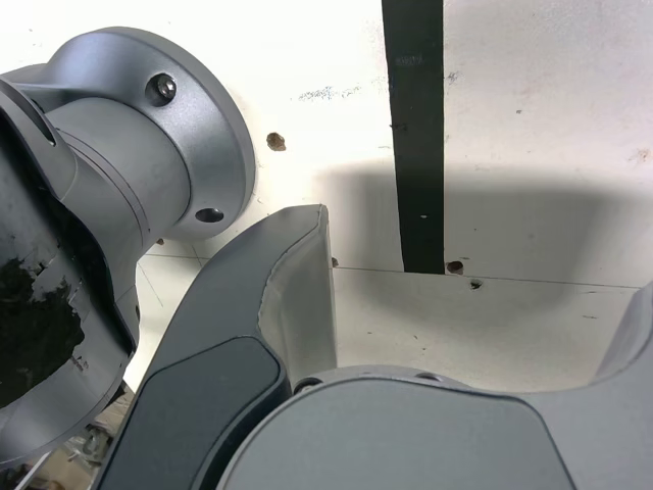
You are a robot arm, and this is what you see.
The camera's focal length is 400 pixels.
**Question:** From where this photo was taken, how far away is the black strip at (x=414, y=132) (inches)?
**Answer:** Roughly 6.2 inches.

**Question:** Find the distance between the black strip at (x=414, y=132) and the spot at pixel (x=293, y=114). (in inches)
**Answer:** Close to 2.0 inches.

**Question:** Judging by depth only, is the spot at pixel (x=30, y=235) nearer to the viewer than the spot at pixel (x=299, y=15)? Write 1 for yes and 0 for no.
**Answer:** 1

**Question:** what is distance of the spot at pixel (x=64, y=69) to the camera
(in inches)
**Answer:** Looks like 6.4 inches.

